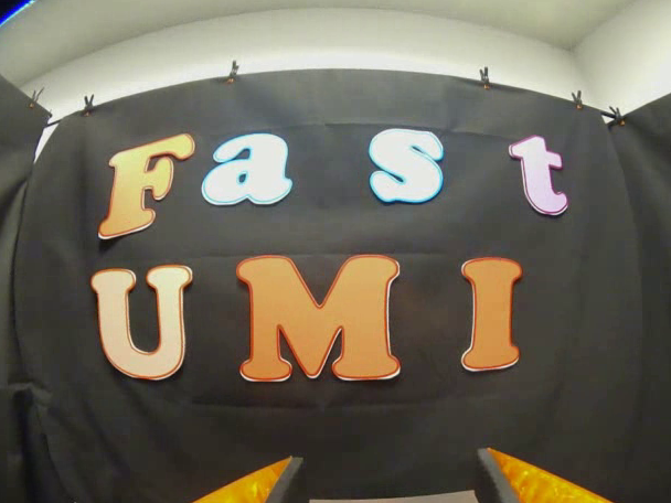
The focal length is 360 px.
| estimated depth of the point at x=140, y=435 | 75.8 centimeters. |
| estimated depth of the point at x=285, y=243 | 87.2 centimeters. |
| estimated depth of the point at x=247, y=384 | 78.6 centimeters. |
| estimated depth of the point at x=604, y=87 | 114.4 centimeters. |
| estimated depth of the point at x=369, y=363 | 79.3 centimeters. |
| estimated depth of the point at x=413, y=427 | 75.8 centimeters. |
